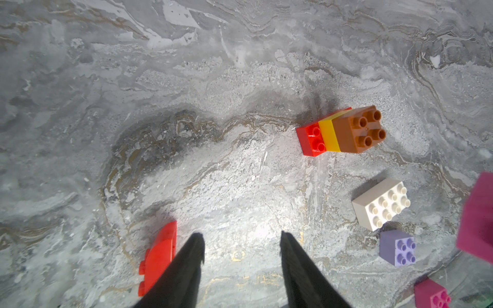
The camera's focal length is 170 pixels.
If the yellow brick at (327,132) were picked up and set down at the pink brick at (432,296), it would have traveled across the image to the right.
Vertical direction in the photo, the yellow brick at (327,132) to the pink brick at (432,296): down.
